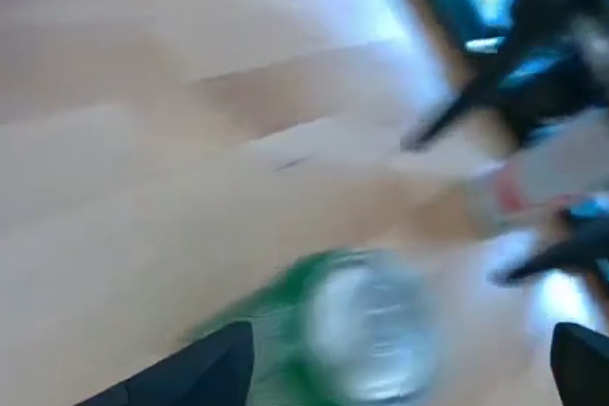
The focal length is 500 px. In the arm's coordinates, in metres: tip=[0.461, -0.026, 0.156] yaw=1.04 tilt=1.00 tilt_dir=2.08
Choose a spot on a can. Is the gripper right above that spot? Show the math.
Can: pixel (344, 342)
Where the gripper would land: (270, 385)
Offset right in the image ≈ 0.015 m
Offset up in the image ≈ 0.012 m
Image right, in the arm's axes = (cos(yaw), sin(yaw)) = (cos(1.04), sin(1.04)) = (0.506, 0.862)
Image up, in the arm's axes = (-sin(yaw), cos(yaw)) = (-0.862, 0.506)
Move = offset right × image right + offset up × image up = 0.015 × (0.506, 0.862) + 0.012 × (-0.862, 0.506) = (-0.003, 0.019) m
New position = tip + move = (0.461, -0.026) + (-0.003, 0.019) = (0.458, -0.007) m
Distance to move = √((-0.003)² + 0.019²) = 0.019 m
Lined up (within 0.02 m)? 0.019 < 0.02, so yes
